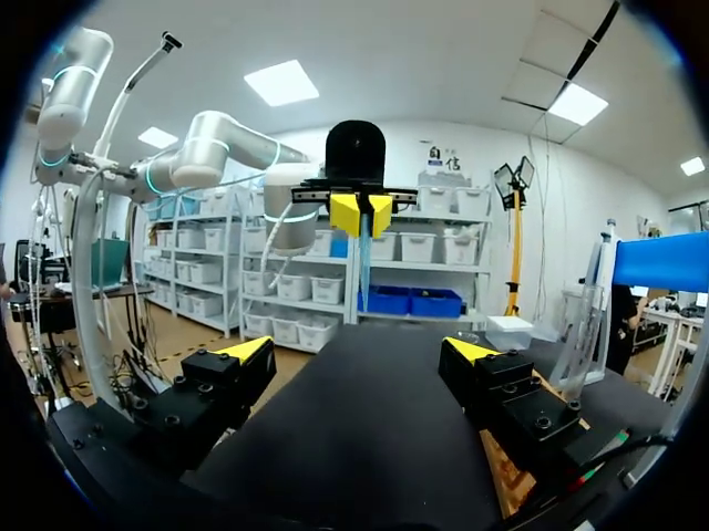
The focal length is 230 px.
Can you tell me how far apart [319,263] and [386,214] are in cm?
236.7

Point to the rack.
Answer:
(515, 477)

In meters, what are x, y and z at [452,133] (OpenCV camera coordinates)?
(1.076, -1.446, 2.266)

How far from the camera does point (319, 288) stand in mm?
2055

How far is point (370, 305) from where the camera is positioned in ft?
6.075

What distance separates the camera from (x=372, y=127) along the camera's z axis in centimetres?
22.6

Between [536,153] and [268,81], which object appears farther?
[536,153]

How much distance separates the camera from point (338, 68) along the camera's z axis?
1614 mm

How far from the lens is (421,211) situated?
183.0 centimetres

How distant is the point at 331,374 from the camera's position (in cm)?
39.5

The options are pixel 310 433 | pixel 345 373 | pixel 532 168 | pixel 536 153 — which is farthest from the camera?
pixel 536 153

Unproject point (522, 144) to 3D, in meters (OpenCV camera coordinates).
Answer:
(1.974, -1.384, 2.068)

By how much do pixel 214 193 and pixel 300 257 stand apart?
56.22 inches

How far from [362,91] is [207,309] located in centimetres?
303.8

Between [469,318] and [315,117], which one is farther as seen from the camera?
[315,117]

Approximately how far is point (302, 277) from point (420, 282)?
1180 mm

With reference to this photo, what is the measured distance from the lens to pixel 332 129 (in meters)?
0.226

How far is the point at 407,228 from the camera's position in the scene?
7.469ft
